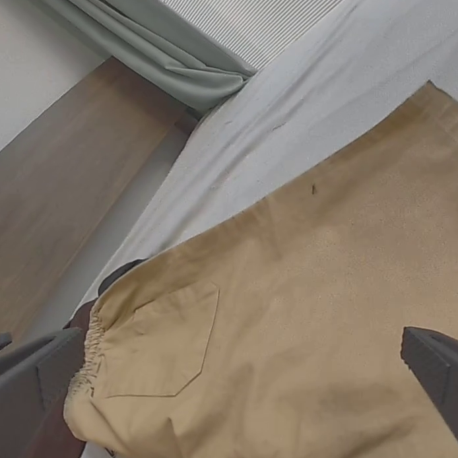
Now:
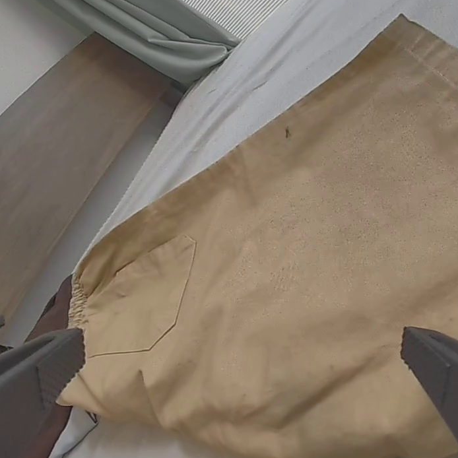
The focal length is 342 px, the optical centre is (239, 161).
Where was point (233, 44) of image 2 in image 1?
[249, 74]
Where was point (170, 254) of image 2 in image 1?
[193, 298]
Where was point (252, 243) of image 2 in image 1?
[279, 300]
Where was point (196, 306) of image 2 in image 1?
[223, 356]
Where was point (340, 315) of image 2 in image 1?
[369, 385]
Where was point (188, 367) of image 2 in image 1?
[218, 418]
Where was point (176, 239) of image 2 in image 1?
[199, 284]
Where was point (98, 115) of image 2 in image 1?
[113, 139]
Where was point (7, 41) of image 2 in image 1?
[25, 61]
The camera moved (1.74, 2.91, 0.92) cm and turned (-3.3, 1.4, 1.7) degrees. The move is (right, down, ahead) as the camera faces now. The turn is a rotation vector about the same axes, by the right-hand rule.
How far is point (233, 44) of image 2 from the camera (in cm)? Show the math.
Match in image 1: (249, 74)
Lens distortion: small
With the camera's turn undone = (249, 74) rotated by (3.3, -1.4, -1.7) degrees = (238, 53)
Shift in y = 53 − 44 = 9 px, too small to triangulate
Depth by eye ≈ 123.0 cm
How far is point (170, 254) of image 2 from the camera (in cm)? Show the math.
Match in image 1: (193, 298)
Lens distortion: too large to triangulate
Depth by eye ≈ 33.2 cm
